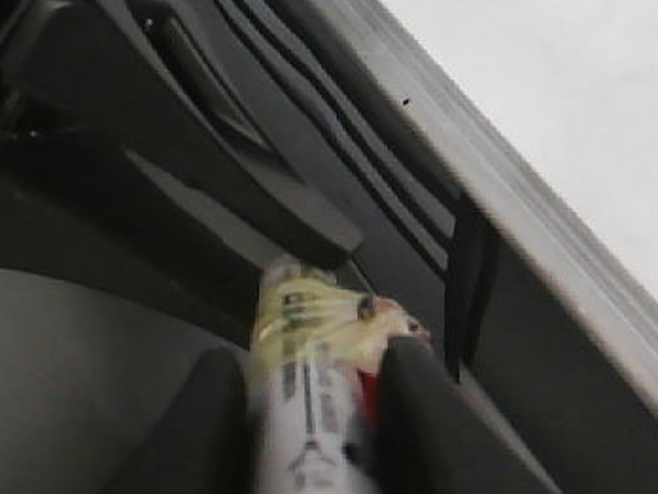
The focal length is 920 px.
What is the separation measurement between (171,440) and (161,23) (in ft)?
0.344

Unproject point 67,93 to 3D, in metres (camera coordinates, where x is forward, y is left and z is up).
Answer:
(0.159, 0.046, 0.027)

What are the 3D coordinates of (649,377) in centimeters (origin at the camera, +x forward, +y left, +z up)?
(24.7, -8.3, -3.3)

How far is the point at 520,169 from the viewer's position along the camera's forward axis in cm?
27.0

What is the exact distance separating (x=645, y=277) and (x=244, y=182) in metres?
0.129

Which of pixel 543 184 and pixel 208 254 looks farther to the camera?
pixel 543 184

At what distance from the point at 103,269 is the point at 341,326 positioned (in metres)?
0.067

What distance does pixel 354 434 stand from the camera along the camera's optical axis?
0.099 m

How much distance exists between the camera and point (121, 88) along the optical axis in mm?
159

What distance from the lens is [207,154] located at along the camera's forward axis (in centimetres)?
16.6

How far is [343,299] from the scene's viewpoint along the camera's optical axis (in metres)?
0.125

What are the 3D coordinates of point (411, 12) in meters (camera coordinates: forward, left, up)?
(0.292, -0.026, 0.075)

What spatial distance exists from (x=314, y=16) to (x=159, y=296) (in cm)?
17.7

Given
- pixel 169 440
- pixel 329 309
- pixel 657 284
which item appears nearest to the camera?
pixel 169 440

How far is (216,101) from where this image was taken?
0.592 ft

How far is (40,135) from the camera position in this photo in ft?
0.558

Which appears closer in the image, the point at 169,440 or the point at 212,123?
the point at 169,440

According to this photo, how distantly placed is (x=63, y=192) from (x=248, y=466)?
0.084 meters

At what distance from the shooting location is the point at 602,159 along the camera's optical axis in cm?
25.7

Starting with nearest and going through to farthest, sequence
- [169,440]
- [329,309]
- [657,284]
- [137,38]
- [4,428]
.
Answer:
[169,440]
[329,309]
[137,38]
[657,284]
[4,428]

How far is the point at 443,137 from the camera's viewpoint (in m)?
0.284

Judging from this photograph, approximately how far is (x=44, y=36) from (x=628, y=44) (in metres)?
0.162

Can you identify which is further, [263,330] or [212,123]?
[212,123]
